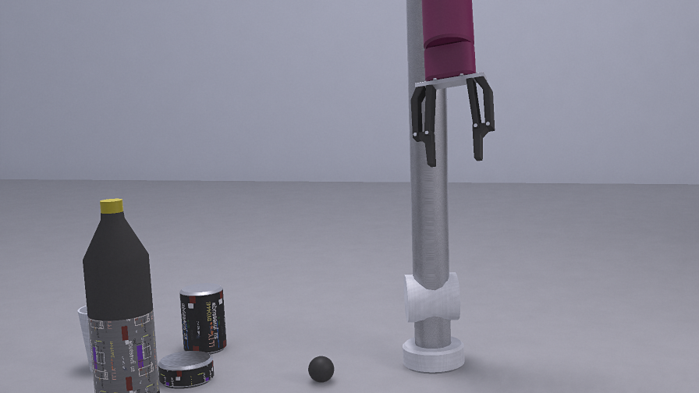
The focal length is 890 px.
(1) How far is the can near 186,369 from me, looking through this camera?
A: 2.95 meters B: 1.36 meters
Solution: B
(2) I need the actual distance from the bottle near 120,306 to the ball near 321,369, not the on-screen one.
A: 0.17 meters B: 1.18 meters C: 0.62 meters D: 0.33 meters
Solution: D
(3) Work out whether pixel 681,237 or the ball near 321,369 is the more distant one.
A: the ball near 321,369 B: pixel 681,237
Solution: B
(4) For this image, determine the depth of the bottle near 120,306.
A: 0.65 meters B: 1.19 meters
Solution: B
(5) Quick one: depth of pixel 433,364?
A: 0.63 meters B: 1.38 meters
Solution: B
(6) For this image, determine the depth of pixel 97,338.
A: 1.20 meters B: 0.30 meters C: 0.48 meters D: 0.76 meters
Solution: A
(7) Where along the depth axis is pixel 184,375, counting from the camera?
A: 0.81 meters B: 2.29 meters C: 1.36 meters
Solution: C
